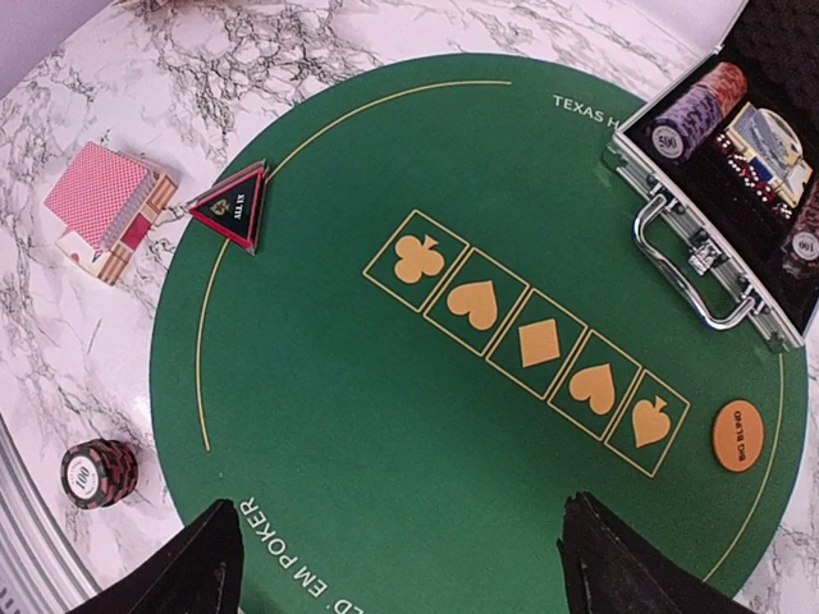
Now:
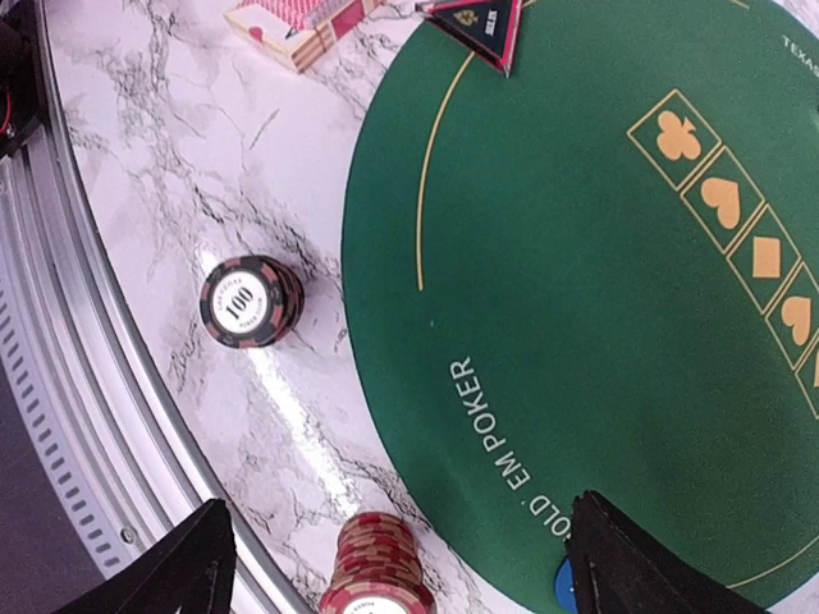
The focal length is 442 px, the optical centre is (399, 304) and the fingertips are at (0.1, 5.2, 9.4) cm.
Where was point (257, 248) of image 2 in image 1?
[103, 431]
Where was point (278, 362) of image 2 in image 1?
[131, 514]
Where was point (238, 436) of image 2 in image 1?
[117, 570]
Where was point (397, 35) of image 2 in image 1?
[174, 236]
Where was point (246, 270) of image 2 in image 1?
[82, 455]
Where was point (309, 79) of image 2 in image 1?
[118, 289]
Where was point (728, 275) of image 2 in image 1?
[491, 376]
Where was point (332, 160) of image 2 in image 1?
[138, 356]
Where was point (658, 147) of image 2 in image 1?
[396, 276]
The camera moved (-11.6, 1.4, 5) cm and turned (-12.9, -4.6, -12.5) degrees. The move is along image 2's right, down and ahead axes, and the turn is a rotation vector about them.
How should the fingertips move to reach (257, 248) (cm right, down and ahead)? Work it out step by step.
Same point in image 1: (103, 431)
Lens distortion: too large to triangulate
Depth by eye ~ 21.9 cm
Right of the camera ~ -7.3 cm
Down from the camera ~ -2.8 cm
Offset = (right, down, depth) - fingertips = (-7.3, -2.8, 21.9) - (0.1, 5.2, 9.4) = (-7.4, -8.0, 12.5) cm
Would closing now pinch that exact spot? no
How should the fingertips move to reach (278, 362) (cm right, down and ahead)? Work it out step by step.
Same point in image 1: (131, 514)
Lens distortion: too large to triangulate
Depth by eye ~ 21.4 cm
Right of the camera ~ -6.0 cm
Down from the camera ~ 2.9 cm
Offset = (right, down, depth) - fingertips = (-6.0, 2.9, 21.4) - (0.1, 5.2, 9.4) = (-6.1, -2.3, 12.0) cm
Would closing now pinch that exact spot? no
